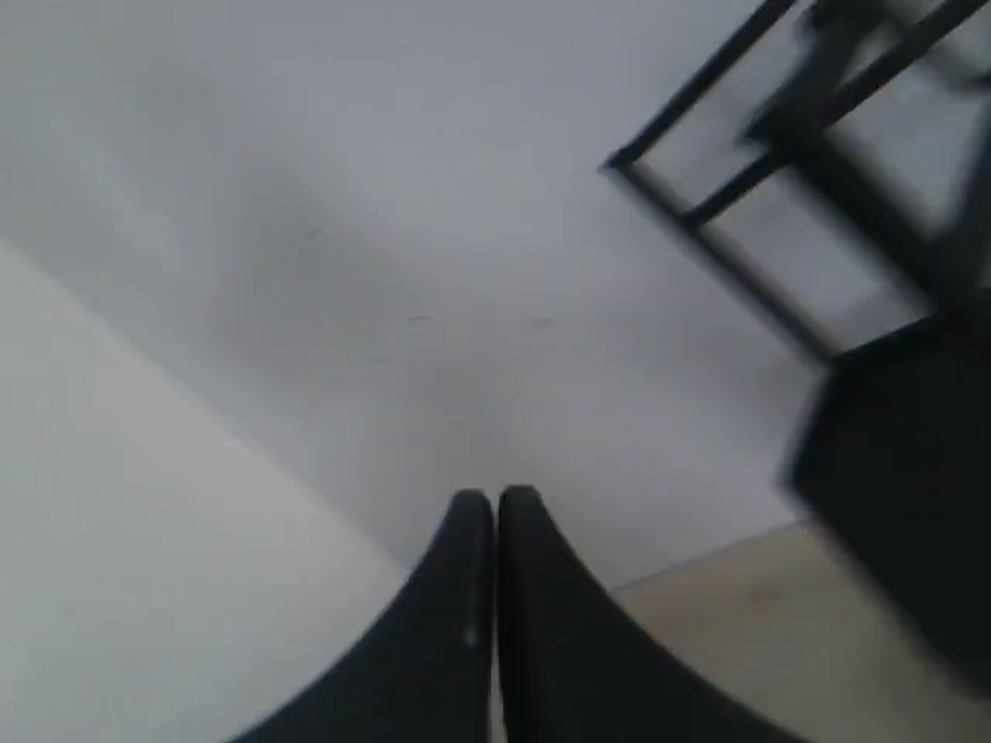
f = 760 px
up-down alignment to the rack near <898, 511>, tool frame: down: 14.1cm
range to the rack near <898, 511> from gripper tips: 33.4cm
